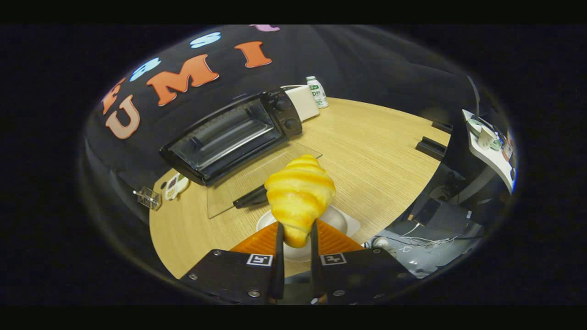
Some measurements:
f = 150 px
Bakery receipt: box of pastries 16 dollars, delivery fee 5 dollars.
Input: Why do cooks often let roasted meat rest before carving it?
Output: So it keeps its juices
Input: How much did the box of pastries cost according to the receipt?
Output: The box of pastries cost 16 dollars.
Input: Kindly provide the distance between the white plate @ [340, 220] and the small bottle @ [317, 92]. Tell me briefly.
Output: Around 54.6 centimeters, point to point.
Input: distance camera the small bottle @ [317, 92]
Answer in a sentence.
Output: I'd estimate 52.3 centimeters.
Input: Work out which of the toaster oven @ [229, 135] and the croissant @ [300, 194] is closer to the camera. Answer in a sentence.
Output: The croissant is the nearer one.
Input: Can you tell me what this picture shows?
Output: A gripper holds a yellow croissant-shaped item above a white dish on a pale wooden table, with a black toaster oven behind it and colourful letters on a dark backdrop.
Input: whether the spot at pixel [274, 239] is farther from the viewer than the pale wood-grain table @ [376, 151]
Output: no
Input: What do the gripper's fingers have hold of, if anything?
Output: A yellow croissant-shaped item
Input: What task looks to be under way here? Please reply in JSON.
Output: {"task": "picking up or placing a croissant-shaped item over a white dish"}
